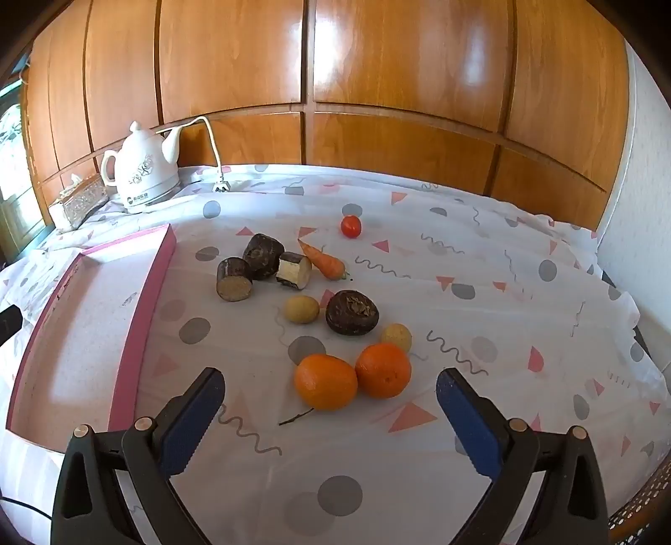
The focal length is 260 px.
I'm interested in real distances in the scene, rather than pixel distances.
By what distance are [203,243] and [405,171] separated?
15.50 inches

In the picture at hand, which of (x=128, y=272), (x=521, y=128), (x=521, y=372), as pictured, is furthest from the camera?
(x=521, y=128)

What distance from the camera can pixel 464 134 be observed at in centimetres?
37.7

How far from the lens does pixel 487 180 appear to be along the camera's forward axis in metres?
0.425

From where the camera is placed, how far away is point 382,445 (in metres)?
0.146

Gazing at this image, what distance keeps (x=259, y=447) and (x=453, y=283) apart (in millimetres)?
260

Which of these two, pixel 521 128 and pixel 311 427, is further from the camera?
pixel 521 128

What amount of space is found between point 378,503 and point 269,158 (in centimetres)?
57.6

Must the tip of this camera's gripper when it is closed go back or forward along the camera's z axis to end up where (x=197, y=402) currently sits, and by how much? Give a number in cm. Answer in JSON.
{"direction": "back", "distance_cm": 4.9}

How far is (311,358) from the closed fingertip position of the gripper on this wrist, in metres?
0.039

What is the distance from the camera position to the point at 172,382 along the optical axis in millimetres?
168

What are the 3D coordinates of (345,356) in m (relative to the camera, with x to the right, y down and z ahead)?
(0.013, 0.052, 0.203)

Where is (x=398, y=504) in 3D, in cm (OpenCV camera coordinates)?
(4.2, 13.1, 11.5)

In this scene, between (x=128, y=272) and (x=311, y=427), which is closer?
(x=311, y=427)

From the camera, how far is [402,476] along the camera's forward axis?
129 millimetres

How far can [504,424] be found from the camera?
2.38 inches

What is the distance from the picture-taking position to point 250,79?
0.365m

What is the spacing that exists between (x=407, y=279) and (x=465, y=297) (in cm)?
7.1

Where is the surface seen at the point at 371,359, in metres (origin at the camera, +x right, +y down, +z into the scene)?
(0.028, 0.045, 0.165)

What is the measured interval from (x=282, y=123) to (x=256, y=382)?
479mm

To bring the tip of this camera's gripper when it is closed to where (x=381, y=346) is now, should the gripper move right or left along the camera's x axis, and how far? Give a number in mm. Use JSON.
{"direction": "right", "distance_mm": 35}

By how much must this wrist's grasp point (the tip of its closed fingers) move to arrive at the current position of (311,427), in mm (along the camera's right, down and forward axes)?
(-13, 54, 26)

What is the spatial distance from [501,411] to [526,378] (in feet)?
0.171

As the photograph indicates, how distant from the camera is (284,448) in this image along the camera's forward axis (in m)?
0.143

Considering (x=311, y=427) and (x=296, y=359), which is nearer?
(x=311, y=427)

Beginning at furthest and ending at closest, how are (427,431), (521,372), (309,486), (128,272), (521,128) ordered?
(521,128), (128,272), (521,372), (427,431), (309,486)

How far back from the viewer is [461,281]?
0.281m
